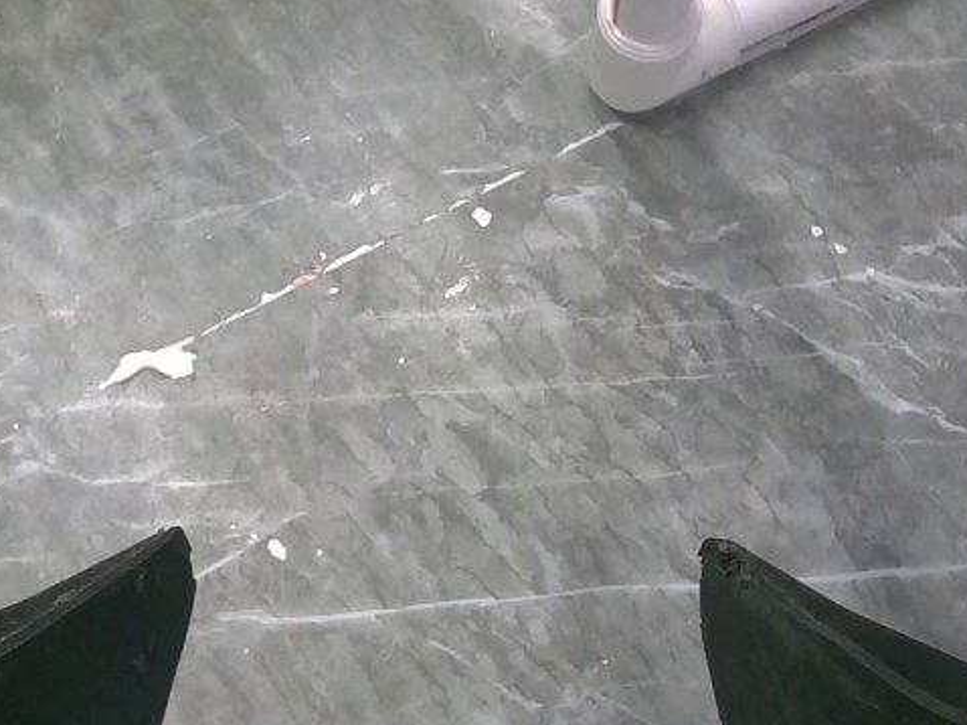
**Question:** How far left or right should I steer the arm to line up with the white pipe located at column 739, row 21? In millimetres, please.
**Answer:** It comes to 94 millimetres to the right.

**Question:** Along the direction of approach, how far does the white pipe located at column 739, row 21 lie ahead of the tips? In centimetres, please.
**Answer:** Around 21.6 centimetres forward.

